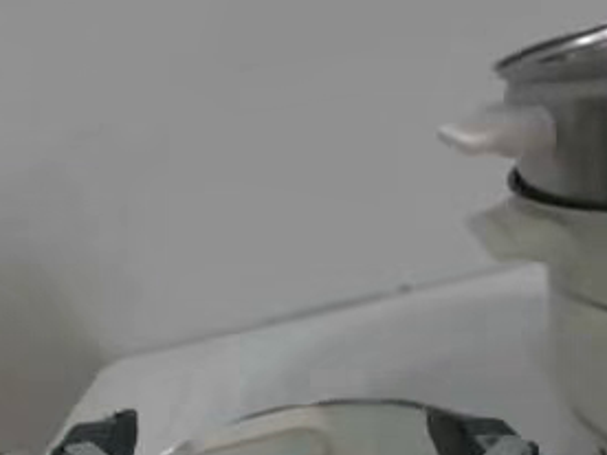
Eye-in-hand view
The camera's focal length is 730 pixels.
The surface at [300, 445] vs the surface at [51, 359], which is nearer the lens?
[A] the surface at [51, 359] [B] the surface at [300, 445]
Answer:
B
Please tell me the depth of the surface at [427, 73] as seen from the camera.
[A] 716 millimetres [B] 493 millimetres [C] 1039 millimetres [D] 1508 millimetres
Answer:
A
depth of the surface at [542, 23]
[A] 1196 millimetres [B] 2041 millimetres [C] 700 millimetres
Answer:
C
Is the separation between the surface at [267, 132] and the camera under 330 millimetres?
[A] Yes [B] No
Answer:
B
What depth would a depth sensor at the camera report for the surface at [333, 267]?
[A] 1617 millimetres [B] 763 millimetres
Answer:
B
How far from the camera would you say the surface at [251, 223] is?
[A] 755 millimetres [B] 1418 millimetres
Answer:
A
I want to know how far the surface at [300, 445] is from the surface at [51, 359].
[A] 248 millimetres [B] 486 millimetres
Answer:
B
